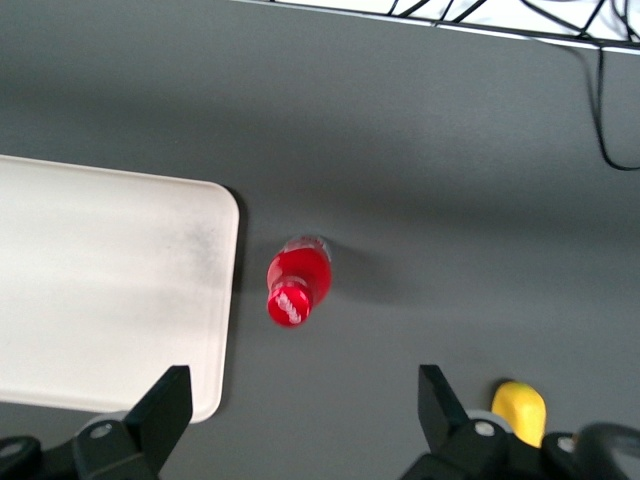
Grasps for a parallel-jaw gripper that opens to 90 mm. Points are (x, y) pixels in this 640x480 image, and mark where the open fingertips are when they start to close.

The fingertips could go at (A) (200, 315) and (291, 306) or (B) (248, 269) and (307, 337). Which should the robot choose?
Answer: B

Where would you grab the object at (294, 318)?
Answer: [[258, 276], [330, 295]]

